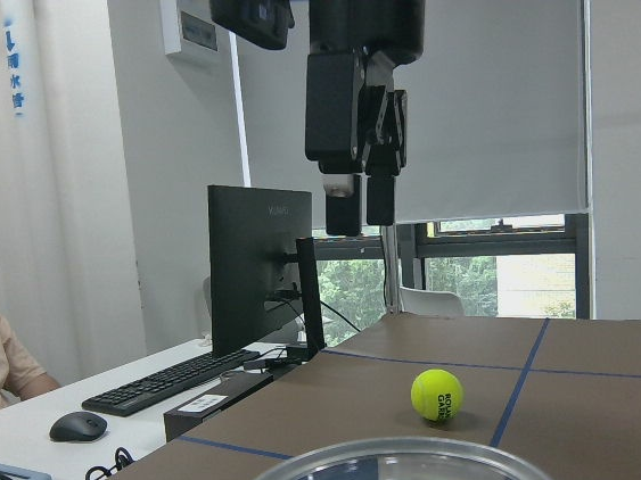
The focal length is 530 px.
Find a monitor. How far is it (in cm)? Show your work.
Location: (260, 267)
Edge pixels: (259, 188), (262, 338)
Size in the image = sqrt((262 - 259)^2 + (338 - 188)^2) = 150 px
Physical size ≈ 31.6 cm
Depth = focal length * physical size / size in the image = 530 * 31.6 / 150 = 111.7 cm
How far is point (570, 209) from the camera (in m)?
2.360
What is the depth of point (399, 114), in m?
0.362
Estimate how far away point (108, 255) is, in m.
2.229
